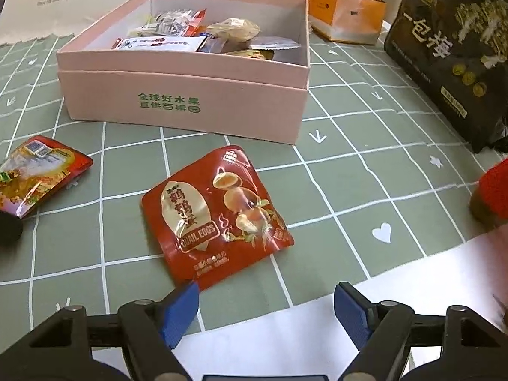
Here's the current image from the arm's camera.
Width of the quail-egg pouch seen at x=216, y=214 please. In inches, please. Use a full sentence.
The true width of the quail-egg pouch seen at x=216, y=214 is 2.8 inches.

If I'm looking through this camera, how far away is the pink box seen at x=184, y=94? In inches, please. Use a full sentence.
The pink box seen at x=184, y=94 is at a depth of 8.3 inches.

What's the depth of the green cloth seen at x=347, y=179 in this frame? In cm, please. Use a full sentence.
The distance from the camera to the green cloth seen at x=347, y=179 is 22.2 centimetres.

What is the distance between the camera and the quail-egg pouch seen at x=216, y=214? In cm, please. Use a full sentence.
The estimated depth of the quail-egg pouch seen at x=216, y=214 from the camera is 17.6 centimetres.

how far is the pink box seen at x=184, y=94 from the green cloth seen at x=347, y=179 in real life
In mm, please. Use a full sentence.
The real-world distance between the green cloth seen at x=347, y=179 and the pink box seen at x=184, y=94 is approximately 131 millimetres.

